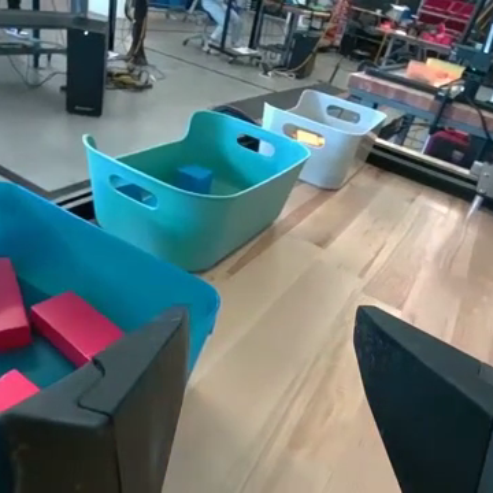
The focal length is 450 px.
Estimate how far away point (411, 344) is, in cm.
8.3
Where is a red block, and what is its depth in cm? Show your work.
Position in the image: (80, 329)
Edges: (54, 345), (91, 305)
Apparent span = √((91 − 54)² + (345 − 305)²) = 54 px
True span ≈ 3.3 cm
Depth = focal length × true span / apparent span = 450 × 3.3 / 54 = 27.5 cm
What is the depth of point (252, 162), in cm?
49.1
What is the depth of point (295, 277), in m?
0.391
